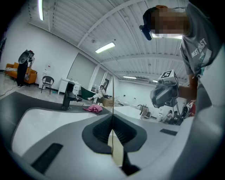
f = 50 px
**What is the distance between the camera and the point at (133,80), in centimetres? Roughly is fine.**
475 centimetres

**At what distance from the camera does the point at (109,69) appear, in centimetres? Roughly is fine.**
438 centimetres

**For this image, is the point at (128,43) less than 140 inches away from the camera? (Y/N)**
Y

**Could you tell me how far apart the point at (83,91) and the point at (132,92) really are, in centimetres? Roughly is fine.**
409 centimetres

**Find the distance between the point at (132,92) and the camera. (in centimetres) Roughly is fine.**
487 centimetres

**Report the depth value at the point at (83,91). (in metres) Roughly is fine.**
2.79 metres

